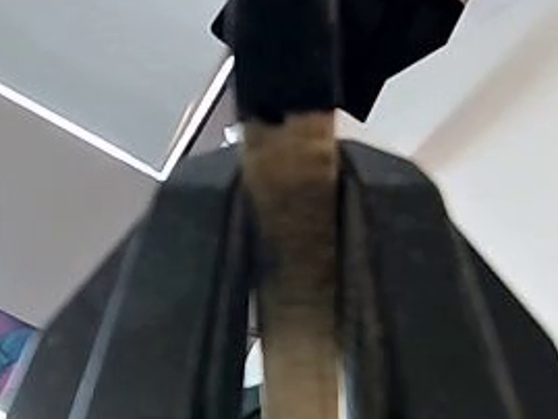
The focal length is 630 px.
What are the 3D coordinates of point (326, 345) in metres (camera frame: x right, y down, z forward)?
(0.006, 0.017, 0.083)

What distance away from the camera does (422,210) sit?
0.257 feet

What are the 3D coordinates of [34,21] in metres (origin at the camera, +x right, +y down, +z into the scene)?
(-0.677, -0.519, 1.692)

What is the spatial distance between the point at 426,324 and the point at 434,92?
676 mm

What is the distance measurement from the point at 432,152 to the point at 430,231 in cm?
55.2

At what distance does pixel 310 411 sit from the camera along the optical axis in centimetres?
8.9

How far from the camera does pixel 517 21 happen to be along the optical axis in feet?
1.913

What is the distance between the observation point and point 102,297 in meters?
0.074

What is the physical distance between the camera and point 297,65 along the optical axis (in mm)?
65

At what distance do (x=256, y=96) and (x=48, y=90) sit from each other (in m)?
1.775

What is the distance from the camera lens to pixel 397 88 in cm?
84.8

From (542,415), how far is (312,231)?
3.0 cm

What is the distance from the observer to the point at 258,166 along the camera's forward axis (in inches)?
2.78

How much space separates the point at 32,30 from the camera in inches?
66.52

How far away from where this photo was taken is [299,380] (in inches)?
3.40

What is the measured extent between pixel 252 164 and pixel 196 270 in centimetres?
1.4

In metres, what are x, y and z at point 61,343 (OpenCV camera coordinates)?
(-0.023, 0.014, 0.069)
